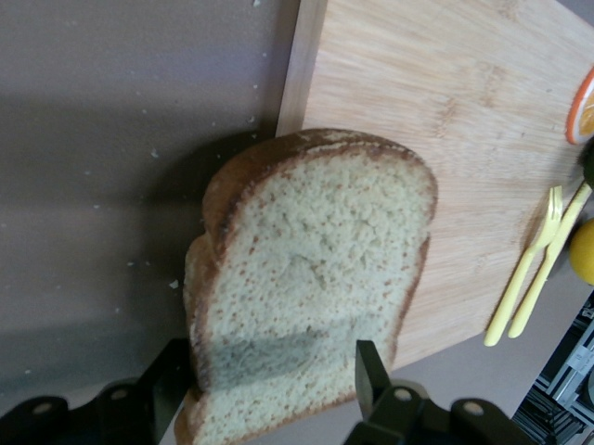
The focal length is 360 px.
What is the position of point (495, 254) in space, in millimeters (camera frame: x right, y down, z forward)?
(145, 23, 264)

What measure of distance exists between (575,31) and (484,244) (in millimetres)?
133

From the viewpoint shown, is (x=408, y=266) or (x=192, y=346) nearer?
(x=192, y=346)

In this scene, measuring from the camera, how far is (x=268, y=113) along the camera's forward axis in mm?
137

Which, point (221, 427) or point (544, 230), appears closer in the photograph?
point (221, 427)

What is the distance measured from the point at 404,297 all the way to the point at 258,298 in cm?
8.1

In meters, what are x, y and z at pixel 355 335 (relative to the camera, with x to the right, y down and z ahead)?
(0.026, 0.051, 0.166)

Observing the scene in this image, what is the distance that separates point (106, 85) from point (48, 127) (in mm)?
20

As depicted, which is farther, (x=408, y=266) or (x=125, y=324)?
(x=408, y=266)

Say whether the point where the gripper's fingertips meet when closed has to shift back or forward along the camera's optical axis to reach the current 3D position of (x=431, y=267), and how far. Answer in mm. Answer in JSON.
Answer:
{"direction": "forward", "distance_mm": 59}

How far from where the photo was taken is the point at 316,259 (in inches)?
5.27

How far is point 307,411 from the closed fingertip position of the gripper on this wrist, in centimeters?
3.6

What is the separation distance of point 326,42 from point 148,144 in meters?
0.069

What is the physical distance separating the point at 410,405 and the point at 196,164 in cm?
10.6

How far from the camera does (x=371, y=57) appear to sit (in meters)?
0.133

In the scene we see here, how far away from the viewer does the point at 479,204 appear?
22.0 centimetres

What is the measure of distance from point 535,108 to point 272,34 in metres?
0.169

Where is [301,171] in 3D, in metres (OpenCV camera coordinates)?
(0.001, -0.017, 0.114)

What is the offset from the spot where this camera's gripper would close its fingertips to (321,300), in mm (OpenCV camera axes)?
(20, -29, -19)

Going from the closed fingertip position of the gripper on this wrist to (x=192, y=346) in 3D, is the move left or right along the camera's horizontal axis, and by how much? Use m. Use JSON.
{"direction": "left", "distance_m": 0.026}

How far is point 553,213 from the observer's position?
0.268 metres

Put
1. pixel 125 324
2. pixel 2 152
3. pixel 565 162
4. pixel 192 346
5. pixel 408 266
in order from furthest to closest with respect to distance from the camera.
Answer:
pixel 565 162, pixel 408 266, pixel 125 324, pixel 192 346, pixel 2 152

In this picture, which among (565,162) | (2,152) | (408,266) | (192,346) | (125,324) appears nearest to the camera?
(2,152)

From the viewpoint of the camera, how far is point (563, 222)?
30.5cm

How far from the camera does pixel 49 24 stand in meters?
0.093

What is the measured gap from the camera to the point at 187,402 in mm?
138

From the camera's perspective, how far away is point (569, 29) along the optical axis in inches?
7.59
